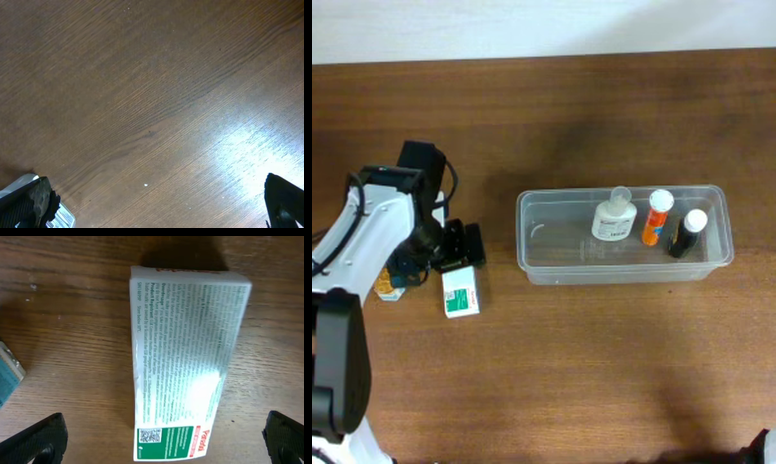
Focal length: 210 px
what is the distance from camera to the spot at (27, 355) minus the distance to the box at (182, 363)
Use centimetres.
2.3cm

Hey, which is nearer the camera, the spot at (213, 326) or the spot at (93, 354)?
the spot at (213, 326)

What's the depth of the spot at (68, 448) in this frame? Use centimetres.
16.7cm

Please tell me the depth of the spot at (161, 443) as seen from the camera. Use centimetres.
13.0cm

What's the depth of the spot at (156, 444) in this frame? Use centimetres.
13.1cm

How far from the camera would you say the spot at (191, 426) is? Use centimetres.
12.4cm

Compute the norm of the vector from the spot at (156, 444) to the box at (182, 363). Use centimetres.
6.3cm

